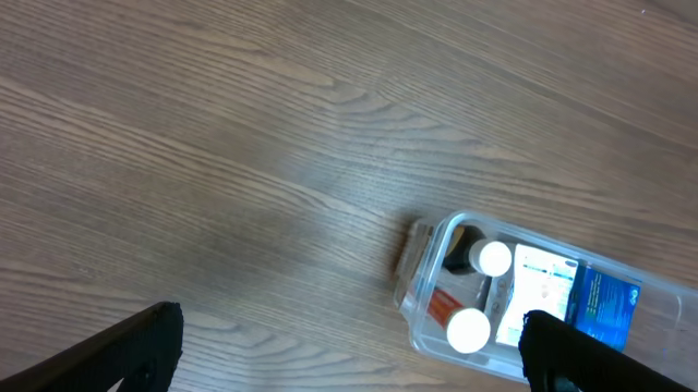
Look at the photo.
tool tip to the container at 420,277:
25.0 centimetres
